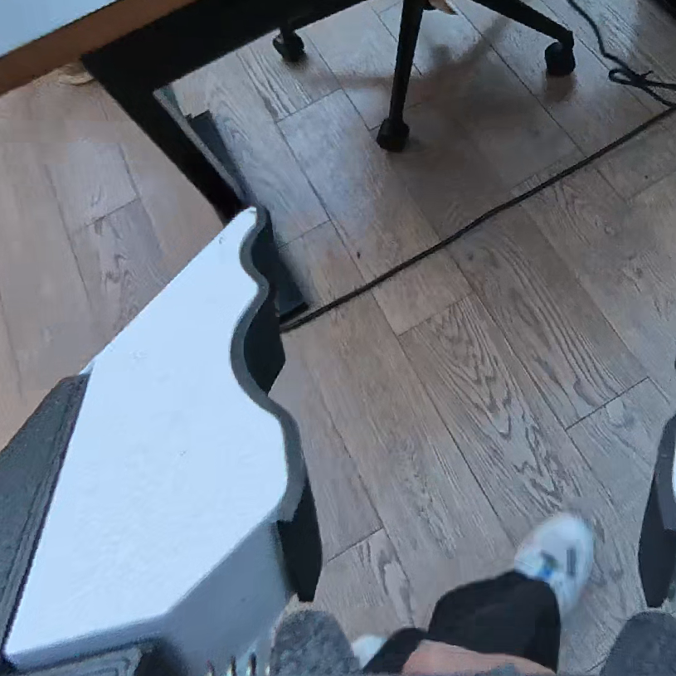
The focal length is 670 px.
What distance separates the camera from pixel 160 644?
69 mm

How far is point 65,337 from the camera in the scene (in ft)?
4.82

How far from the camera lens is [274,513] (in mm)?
75

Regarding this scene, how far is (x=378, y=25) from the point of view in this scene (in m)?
1.52

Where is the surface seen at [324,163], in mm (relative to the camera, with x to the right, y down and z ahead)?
(-13, -376, 1423)

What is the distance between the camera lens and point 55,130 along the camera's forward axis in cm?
170.6

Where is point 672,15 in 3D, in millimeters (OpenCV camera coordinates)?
(729, -706, 1272)

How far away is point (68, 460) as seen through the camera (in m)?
0.09

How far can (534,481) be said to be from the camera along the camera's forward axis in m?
1.06

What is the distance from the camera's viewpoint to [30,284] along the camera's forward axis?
61.06 inches

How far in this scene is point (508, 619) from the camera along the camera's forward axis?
2.156 ft
